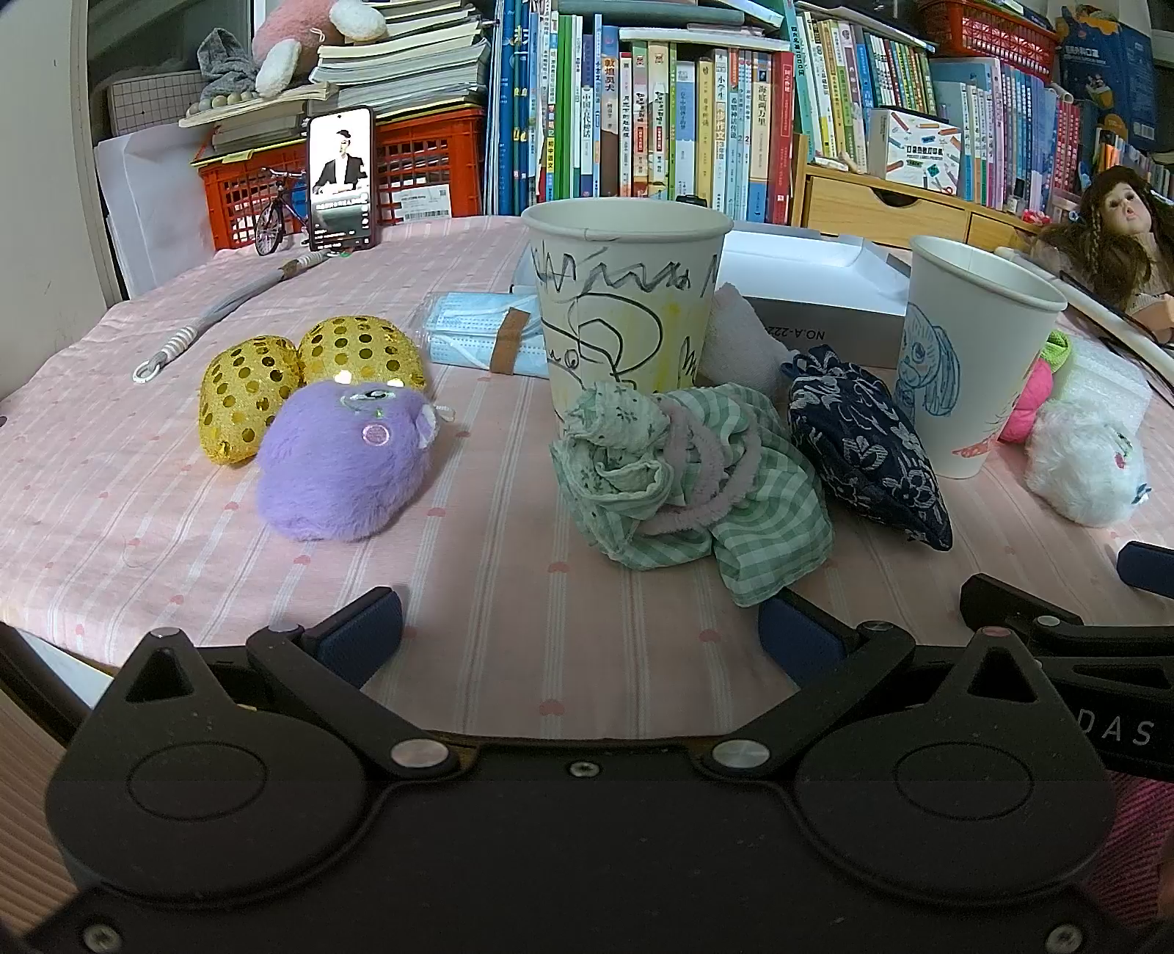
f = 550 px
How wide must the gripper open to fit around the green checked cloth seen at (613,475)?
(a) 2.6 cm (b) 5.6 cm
(b) 5.6 cm
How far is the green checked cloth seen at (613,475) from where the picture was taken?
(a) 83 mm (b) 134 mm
(b) 134 mm
